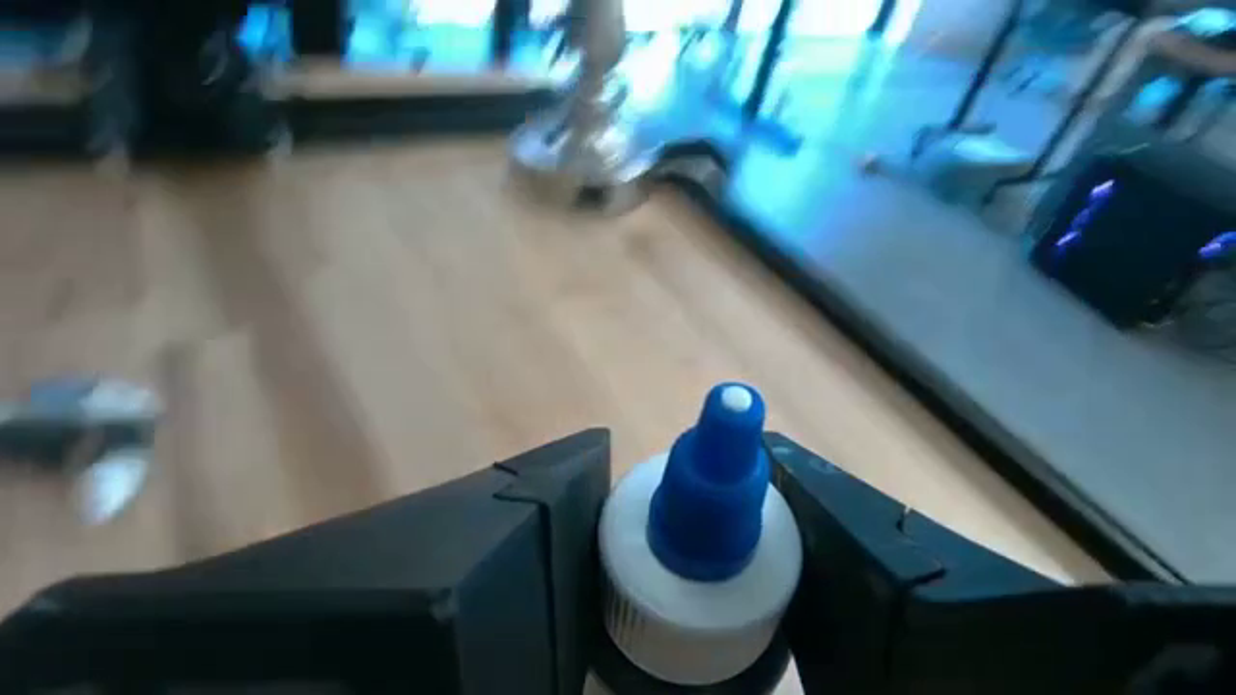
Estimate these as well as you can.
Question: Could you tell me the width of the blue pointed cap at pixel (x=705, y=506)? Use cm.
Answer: About 1.2 centimetres, judging by the image.

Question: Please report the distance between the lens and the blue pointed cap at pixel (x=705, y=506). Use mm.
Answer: The camera is 69 millimetres from the blue pointed cap at pixel (x=705, y=506).

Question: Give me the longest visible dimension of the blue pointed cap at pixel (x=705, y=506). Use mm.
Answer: Probably 23 millimetres.

